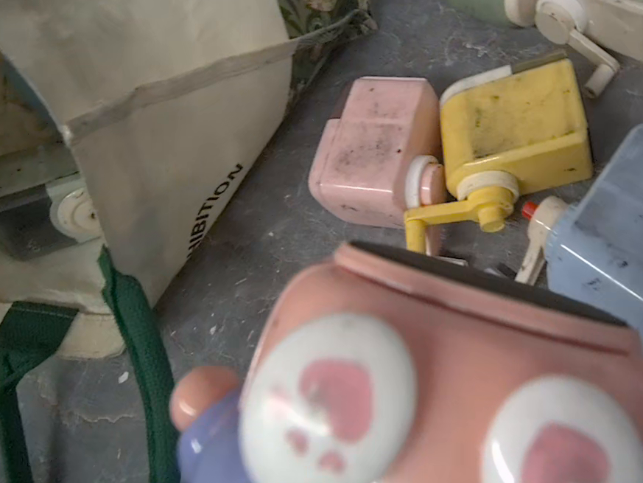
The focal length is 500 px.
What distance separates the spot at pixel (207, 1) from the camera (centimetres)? About 32.3 centimetres.
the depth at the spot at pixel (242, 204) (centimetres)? About 41.2 centimetres.
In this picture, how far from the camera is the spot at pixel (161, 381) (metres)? About 0.318 metres.
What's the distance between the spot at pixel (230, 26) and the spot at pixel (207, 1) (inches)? About 0.7 inches.
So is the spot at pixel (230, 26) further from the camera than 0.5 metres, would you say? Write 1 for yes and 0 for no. 0
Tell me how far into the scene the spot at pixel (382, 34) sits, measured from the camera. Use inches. About 16.1 inches.
